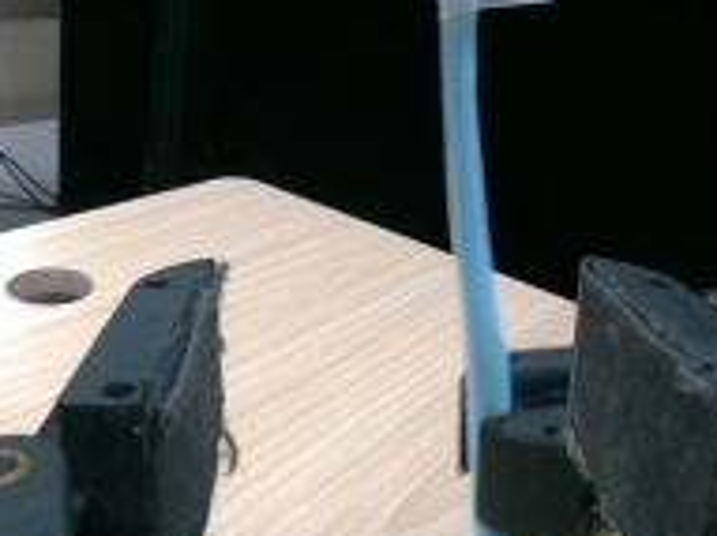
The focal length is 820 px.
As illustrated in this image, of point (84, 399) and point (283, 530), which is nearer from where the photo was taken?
point (84, 399)

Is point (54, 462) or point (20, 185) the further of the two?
point (20, 185)

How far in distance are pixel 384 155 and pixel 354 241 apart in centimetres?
74.8

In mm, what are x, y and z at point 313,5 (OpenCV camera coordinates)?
(-74, -428, 1321)

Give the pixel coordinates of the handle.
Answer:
(471,301)

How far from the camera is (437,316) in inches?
20.09

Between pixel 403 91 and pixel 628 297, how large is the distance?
1.215 meters

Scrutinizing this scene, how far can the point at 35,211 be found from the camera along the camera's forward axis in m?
1.871

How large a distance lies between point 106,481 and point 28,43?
1.851 metres

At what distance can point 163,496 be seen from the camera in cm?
7.5

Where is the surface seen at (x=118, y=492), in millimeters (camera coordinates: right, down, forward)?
(-22, 20, 73)

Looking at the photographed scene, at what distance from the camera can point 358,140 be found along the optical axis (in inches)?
53.09

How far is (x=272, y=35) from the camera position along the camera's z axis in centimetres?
138.2

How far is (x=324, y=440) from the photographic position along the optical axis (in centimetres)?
37.8

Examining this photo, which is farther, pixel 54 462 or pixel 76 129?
pixel 76 129

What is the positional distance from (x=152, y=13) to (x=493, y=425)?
1.413 meters

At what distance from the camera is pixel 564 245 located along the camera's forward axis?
1.207 metres

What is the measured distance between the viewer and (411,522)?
0.336 meters
